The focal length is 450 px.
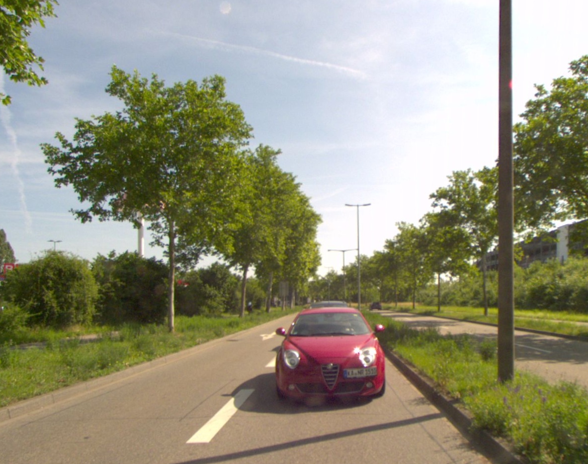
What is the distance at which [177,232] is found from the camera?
72.9ft

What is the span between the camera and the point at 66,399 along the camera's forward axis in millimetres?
7714

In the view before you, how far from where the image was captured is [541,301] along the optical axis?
45.6m

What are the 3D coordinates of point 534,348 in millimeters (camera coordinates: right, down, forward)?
(8343, 3978, 14584)

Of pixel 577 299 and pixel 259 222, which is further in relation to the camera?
pixel 577 299

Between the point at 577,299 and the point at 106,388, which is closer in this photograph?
the point at 106,388

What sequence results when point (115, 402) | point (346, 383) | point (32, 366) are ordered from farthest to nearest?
1. point (32, 366)
2. point (115, 402)
3. point (346, 383)

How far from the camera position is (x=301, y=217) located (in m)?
33.5

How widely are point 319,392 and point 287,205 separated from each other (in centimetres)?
2641

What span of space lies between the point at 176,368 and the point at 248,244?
17667mm

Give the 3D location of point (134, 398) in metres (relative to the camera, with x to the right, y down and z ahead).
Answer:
(-2.89, 3.05, 8.16)

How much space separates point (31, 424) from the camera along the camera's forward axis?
21.5ft

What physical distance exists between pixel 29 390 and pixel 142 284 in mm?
24261

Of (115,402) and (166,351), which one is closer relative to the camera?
(115,402)

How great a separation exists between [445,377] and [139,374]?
7.29 metres

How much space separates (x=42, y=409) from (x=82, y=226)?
11620 millimetres

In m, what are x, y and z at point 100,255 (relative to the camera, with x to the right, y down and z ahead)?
(-13.17, 1.80, 32.63)

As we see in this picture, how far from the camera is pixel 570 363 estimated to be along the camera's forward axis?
36.0 feet

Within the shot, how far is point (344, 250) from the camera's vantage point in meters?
75.4

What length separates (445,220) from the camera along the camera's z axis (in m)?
33.8

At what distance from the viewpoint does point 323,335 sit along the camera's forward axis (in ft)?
30.8

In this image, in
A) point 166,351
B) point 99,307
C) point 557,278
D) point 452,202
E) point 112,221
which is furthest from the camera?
point 557,278

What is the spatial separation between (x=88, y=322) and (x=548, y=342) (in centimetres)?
2138
